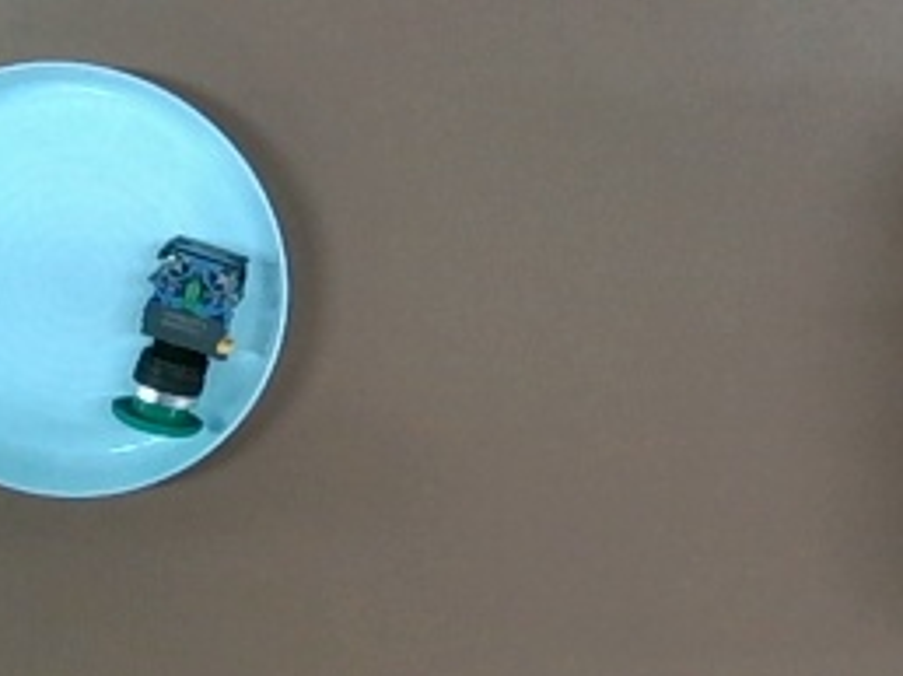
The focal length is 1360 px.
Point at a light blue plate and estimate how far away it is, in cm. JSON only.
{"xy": [15, 211], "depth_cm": 57.3}
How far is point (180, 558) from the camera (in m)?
0.602
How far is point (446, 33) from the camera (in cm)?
56.8
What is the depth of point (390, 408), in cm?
59.3
